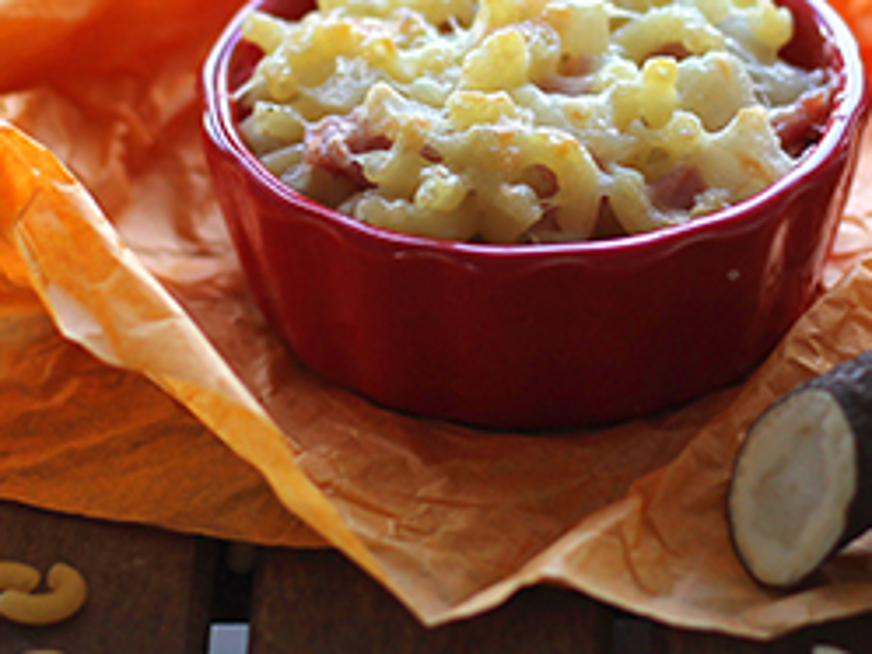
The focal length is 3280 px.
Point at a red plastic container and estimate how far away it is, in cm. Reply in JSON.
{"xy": [541, 295], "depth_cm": 44.8}
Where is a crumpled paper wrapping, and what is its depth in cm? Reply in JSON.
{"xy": [215, 428], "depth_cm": 44.2}
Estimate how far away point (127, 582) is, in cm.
44.7
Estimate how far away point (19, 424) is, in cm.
46.4
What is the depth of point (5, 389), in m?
0.465
